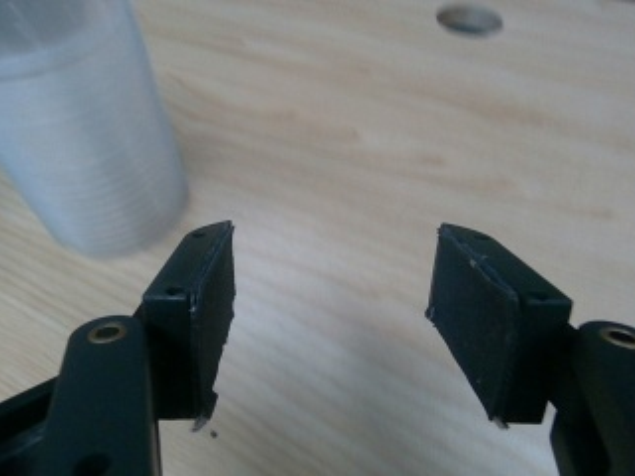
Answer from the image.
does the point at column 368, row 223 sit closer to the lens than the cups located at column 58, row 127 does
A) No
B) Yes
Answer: A)
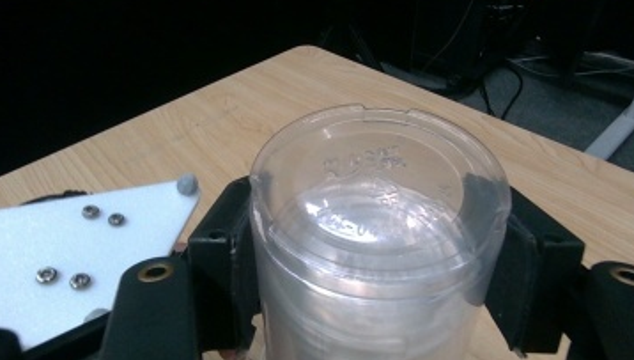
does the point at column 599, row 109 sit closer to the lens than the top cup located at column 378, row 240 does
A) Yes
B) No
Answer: B)
